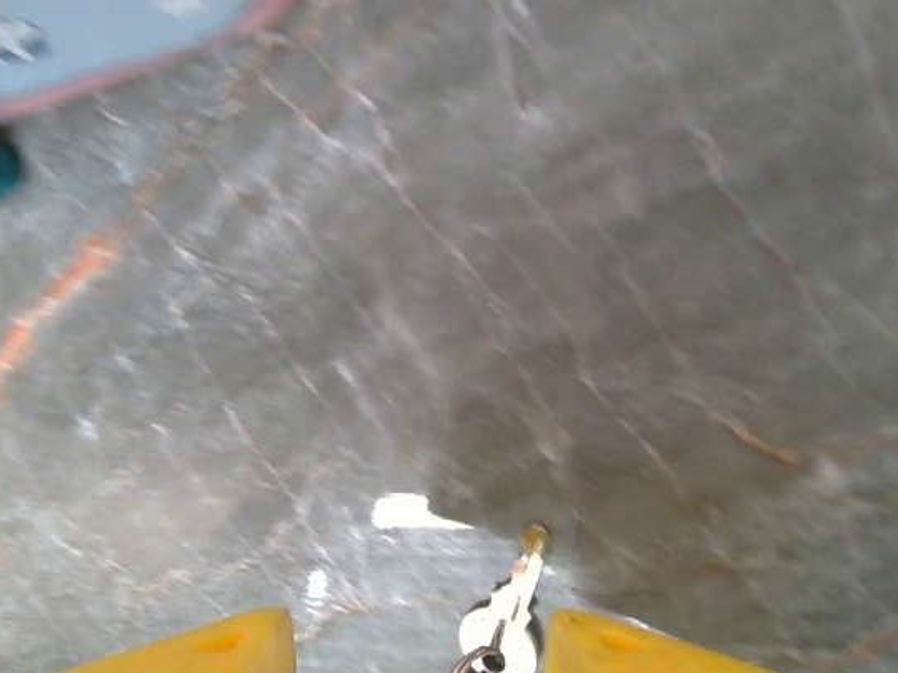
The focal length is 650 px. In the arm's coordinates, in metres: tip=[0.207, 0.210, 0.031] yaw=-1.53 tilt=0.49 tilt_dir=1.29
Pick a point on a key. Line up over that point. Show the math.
Key: pixel (507, 623)
Going straight down, the gripper lands at: (469, 574)
Gap right in the picture ≈ 0.007 m
Gap up in the picture ≈ -0.008 m
Picture right, in the arm's axes = (cos(yaw), sin(yaw)) = (cos(-1.53), sin(-1.53)) = (0.041, -0.999)
Picture up, in the arm's axes = (-sin(yaw), cos(yaw)) = (0.999, 0.041)
Move = gap right · picture right + gap up · picture up = 0.007 · (0.041, -0.999) + (-0.008) · (0.999, 0.041) = (-0.008, -0.007) m
New position = tip + move = (0.207, 0.210) + (-0.008, -0.007) = (0.199, 0.203) m
Distance to move = √((-0.008)² + (-0.007)²) = 0.011 m
Already lined up (within 0.02 m)? 0.011 < 0.02, so yes
